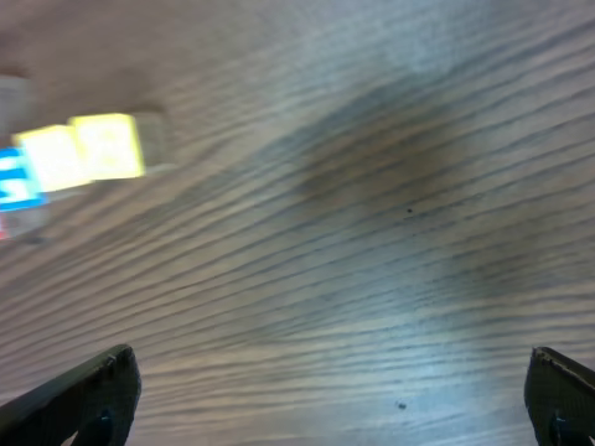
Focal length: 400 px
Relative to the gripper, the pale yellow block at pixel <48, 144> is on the left.
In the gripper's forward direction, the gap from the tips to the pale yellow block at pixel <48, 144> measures 119 mm.
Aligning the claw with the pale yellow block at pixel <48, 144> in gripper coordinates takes 137 mm to the left and 25 mm up.
